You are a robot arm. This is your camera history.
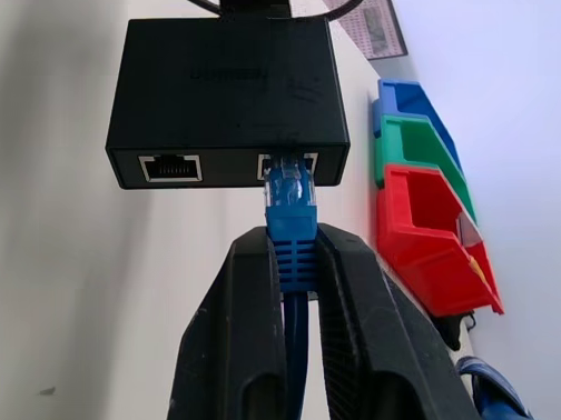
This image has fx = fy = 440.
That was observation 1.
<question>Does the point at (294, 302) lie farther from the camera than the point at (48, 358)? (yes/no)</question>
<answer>no</answer>
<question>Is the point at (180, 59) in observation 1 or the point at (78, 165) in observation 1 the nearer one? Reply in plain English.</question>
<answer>It's the point at (180, 59) in observation 1.</answer>
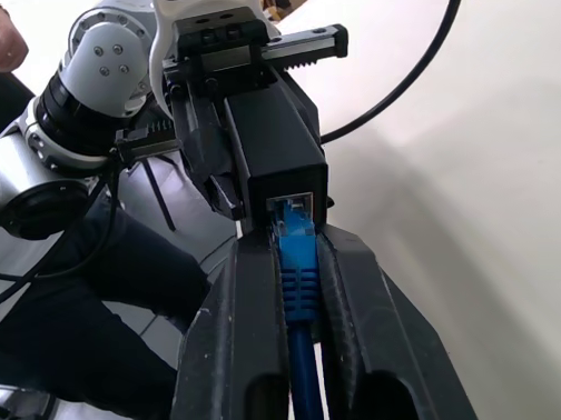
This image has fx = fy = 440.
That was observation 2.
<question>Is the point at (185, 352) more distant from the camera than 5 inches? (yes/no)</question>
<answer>no</answer>
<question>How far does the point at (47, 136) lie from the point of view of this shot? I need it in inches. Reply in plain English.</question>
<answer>The camera is 10.8 inches from the point at (47, 136).</answer>
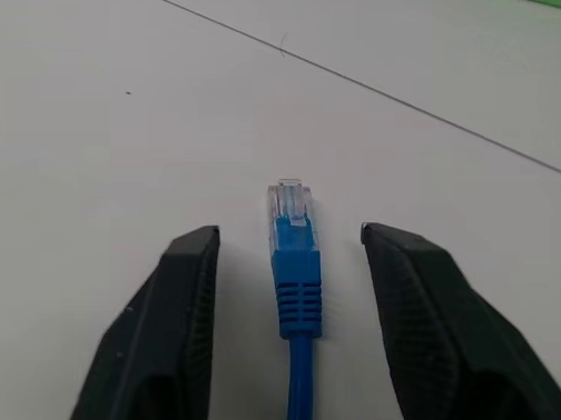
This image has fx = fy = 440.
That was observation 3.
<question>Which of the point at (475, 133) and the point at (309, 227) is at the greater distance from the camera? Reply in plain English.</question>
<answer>Probably the point at (475, 133).</answer>
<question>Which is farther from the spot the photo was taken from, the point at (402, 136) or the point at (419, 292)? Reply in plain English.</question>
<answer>My answer is the point at (402, 136).</answer>
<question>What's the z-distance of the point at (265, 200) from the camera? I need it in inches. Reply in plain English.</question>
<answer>Close to 4.9 inches.</answer>
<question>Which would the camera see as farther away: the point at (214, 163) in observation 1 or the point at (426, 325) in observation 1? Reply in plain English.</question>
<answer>The point at (214, 163) in observation 1 is further.</answer>
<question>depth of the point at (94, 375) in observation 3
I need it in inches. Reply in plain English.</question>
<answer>Estimated at 2.4 inches.</answer>
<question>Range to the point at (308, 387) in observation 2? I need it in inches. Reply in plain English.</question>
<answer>Estimated at 2.9 inches.</answer>
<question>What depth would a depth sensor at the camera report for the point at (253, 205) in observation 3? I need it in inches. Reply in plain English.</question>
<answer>4.8 inches, roughly.</answer>
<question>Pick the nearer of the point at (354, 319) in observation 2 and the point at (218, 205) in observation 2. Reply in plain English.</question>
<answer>The point at (354, 319) in observation 2 sits closer.</answer>
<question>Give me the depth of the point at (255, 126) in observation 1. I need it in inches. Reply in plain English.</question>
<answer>About 4.7 inches from the camera.</answer>
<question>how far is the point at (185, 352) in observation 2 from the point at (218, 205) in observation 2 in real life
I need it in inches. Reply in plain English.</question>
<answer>About 2.3 inches, straight-line.</answer>
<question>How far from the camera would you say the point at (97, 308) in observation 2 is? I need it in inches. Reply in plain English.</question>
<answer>28.4 inches, roughly.</answer>
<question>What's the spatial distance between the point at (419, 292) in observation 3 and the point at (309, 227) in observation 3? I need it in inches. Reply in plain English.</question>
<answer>I get 1.7 inches.</answer>
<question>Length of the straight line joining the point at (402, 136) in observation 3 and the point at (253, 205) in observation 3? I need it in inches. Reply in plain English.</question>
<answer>I get 2.6 inches.</answer>
